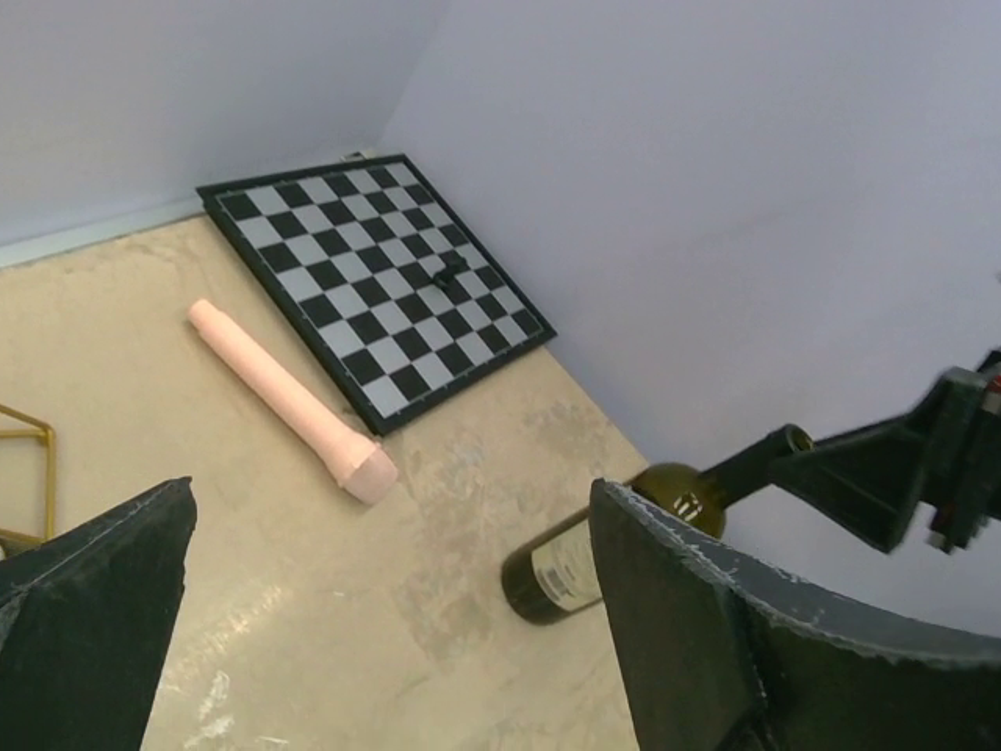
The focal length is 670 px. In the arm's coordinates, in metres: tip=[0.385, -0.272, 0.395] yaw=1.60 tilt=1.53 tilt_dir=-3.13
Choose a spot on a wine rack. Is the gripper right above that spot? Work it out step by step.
Wine rack: pixel (46, 462)
Where the gripper would land: below the image
Offset right in the image ≈ -0.113 m
Offset up in the image ≈ 0.185 m
Image right, in the arm's axes = (cos(yaw), sin(yaw)) = (cos(1.60), sin(1.60)) = (-0.029, 1.000)
Image up, in the arm's axes = (-sin(yaw), cos(yaw)) = (-1.000, -0.029)
Move = offset right · image right + offset up · image up = -0.113 · (-0.029, 1.000) + 0.185 · (-1.000, -0.029) = (-0.182, -0.118) m
Target = tip + move = (0.385, -0.272) + (-0.182, -0.118) = (0.203, -0.390) m
Length of the move = √((-0.182)² + (-0.118)²) = 0.217 m
Lined up (within 0.02 m)? 0.217 ≥ 0.02, so no
